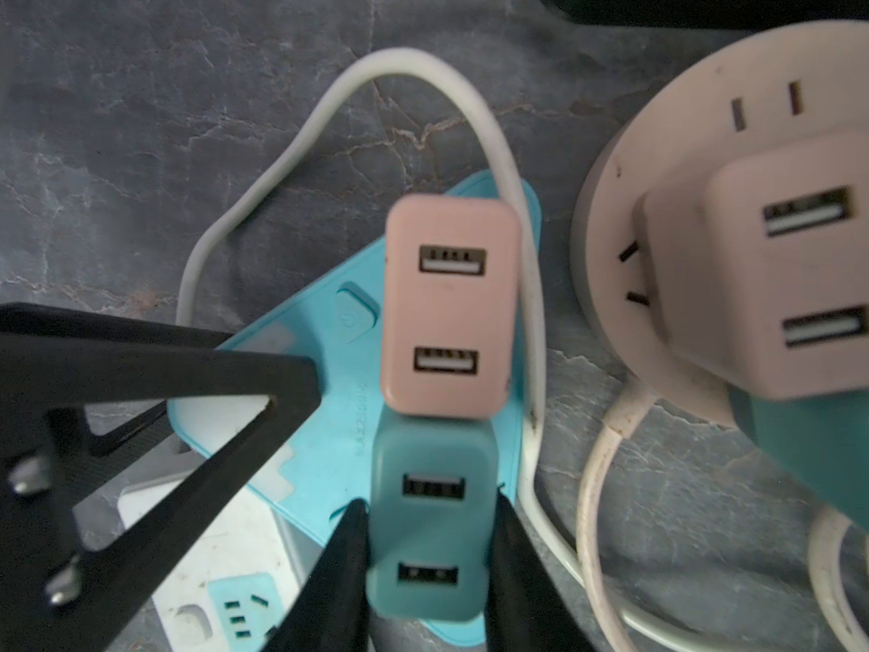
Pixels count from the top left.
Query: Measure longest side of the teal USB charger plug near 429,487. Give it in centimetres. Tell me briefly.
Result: I make the teal USB charger plug near 429,487 about 4.0 cm.
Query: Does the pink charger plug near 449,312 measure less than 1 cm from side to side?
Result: No.
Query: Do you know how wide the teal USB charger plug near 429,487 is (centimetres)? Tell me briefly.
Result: About 2.6 cm across.
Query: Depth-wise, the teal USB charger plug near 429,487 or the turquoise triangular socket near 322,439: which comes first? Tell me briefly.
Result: The teal USB charger plug is closer.
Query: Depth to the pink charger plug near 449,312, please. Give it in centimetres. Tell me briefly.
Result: It's roughly 7.7 cm from the lens.
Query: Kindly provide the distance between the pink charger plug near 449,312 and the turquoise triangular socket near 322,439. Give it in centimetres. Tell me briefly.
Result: Around 7.2 cm, point to point.
